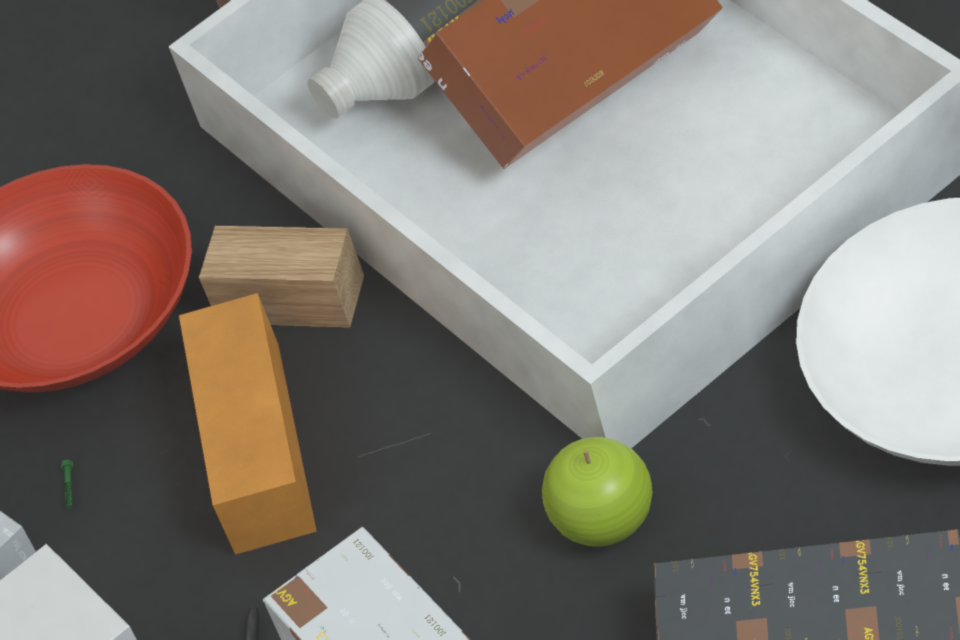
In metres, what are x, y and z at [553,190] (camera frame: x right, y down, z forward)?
(0.045, -0.079, 1.859)

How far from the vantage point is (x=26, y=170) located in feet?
6.439

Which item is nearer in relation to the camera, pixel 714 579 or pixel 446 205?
pixel 714 579

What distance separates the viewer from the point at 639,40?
6.086 ft

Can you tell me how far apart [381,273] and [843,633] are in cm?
41.4

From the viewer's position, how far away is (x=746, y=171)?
6.029 ft

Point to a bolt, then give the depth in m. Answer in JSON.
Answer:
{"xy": [67, 478], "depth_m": 1.791}

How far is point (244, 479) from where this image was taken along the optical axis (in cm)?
170.8

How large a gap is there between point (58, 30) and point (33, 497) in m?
0.386

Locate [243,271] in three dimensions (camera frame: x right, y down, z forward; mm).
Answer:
(-140, -29, 1810)

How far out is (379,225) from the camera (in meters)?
1.789

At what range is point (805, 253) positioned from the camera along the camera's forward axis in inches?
68.56

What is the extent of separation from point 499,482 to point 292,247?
20.0 cm

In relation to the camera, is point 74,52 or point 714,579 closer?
point 714,579

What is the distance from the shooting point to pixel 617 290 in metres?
1.800

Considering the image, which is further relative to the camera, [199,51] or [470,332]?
[199,51]

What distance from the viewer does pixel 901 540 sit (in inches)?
63.05

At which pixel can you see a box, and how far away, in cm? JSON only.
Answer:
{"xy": [551, 61], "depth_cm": 183.0}

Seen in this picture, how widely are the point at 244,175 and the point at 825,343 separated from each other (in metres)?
0.412
